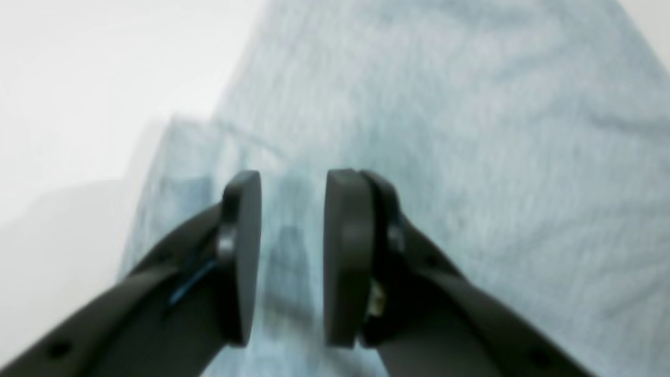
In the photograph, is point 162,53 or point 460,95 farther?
point 460,95

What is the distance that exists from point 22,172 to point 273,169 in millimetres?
92

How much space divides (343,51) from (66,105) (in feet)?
0.385

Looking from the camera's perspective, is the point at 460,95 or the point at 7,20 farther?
the point at 460,95

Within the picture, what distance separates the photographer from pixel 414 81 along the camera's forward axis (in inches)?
8.40

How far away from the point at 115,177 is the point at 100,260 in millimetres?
31

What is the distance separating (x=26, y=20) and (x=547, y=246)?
278 mm

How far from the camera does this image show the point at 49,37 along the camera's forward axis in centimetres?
13.9

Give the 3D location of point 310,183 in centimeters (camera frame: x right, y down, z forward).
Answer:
(-1.2, -0.2, 18.7)

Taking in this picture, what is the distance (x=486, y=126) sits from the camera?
235mm

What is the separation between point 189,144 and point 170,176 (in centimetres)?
1.5

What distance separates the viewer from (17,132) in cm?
13.3

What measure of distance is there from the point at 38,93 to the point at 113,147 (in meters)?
0.029

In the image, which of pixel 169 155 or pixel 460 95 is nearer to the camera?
pixel 169 155

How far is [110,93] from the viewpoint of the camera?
147 mm

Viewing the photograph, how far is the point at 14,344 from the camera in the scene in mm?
132

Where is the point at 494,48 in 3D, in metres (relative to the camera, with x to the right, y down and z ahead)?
(0.087, -0.077, 0.238)

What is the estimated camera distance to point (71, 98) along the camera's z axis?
0.141 meters

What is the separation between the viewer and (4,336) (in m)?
0.131

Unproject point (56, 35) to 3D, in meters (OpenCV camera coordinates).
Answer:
(-0.097, -0.053, 0.140)

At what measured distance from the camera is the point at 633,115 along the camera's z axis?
294 millimetres
